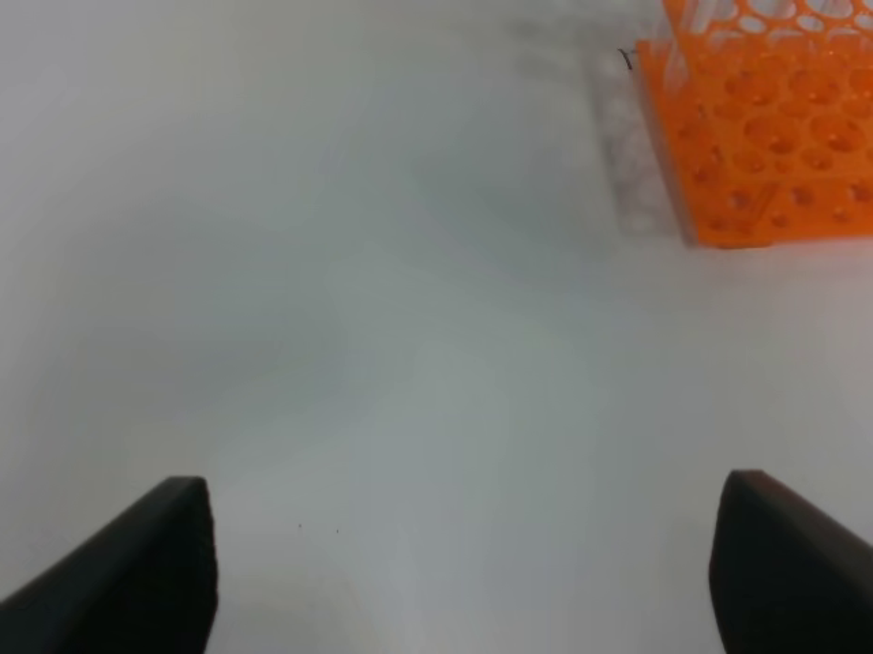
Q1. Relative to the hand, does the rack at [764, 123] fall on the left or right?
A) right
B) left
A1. A)

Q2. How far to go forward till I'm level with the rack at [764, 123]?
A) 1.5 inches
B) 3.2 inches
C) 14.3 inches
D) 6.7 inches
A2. C)

